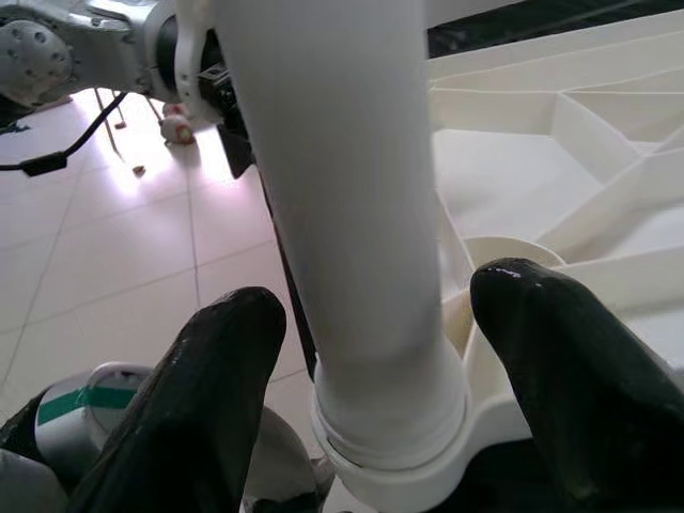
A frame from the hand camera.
> Judging from the image, how far is the point at column 277, row 75 from the point at column 79, row 51?
A. 26 centimetres B. 44 centimetres
A
> The point at column 79, row 51 is it farther from camera than the point at column 277, row 75?
A. Yes B. No
A
> Which is farther away in this picture, the point at column 423, row 430 or the point at column 336, row 153?
A. the point at column 423, row 430 B. the point at column 336, row 153
A
> I'm wondering how far the point at column 336, row 153 is from the point at column 202, row 378.
A. 7 centimetres B. 4 centimetres
B
> Range to the point at column 392, row 165?
A. 7 centimetres B. 3 centimetres C. 15 centimetres D. 31 centimetres
A
> Is the point at column 330, row 191 less than 3 centimetres away from where the picture was taken?
A. No B. Yes
A
